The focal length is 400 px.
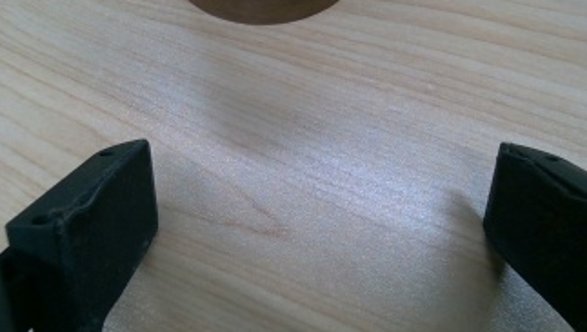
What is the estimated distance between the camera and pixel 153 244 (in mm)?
99

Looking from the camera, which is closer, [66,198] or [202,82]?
[66,198]

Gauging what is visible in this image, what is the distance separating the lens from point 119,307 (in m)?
0.092

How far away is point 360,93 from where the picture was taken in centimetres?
11.7

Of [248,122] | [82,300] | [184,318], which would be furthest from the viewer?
[248,122]

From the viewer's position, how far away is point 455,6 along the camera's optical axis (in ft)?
0.434

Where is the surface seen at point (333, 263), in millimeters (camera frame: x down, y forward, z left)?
(24, 97, -10)

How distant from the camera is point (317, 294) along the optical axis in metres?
0.094

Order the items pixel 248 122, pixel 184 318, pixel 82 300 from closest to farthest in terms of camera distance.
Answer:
pixel 82 300 → pixel 184 318 → pixel 248 122

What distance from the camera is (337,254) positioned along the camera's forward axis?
9.8cm

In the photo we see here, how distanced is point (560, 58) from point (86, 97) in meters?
0.147

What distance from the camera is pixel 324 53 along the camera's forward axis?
0.123 metres

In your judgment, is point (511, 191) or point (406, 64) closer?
point (511, 191)

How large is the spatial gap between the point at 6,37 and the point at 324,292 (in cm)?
12.7

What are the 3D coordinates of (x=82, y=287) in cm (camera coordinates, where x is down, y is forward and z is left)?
(1.9, 6.3, 3.4)

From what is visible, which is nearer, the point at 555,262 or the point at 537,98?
the point at 555,262

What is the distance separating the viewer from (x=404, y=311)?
0.304 ft

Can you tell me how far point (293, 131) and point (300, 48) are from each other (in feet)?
0.100

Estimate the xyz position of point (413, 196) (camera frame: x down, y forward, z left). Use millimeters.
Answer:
(8, 104, -31)

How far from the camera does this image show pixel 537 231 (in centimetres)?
7.5

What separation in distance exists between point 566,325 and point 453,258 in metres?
0.028
